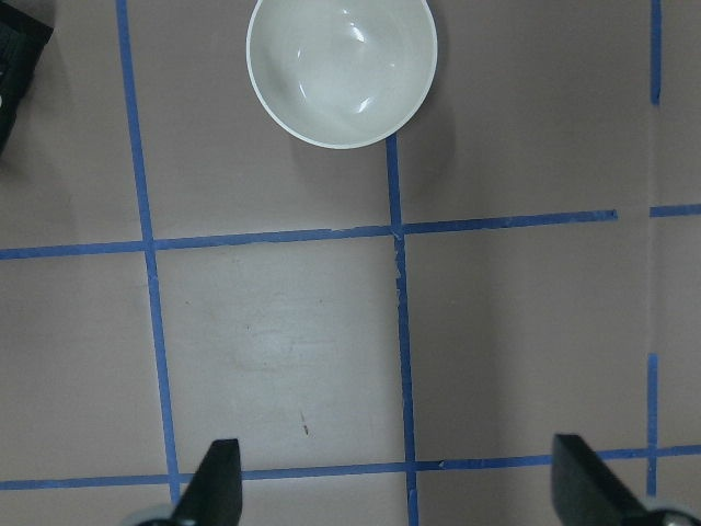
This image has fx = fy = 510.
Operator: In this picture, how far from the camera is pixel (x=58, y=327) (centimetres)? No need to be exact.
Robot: I'd estimate 50 cm.
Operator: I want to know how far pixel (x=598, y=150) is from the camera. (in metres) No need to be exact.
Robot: That's 0.47 m.
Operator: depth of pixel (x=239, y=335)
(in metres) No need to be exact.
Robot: Pixel (x=239, y=335) sits about 0.50 m away.
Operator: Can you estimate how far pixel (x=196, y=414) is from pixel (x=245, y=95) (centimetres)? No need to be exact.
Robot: They're about 31 cm apart.
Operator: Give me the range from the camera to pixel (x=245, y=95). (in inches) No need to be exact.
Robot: Looks like 19 in.
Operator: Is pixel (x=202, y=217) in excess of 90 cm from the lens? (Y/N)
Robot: N
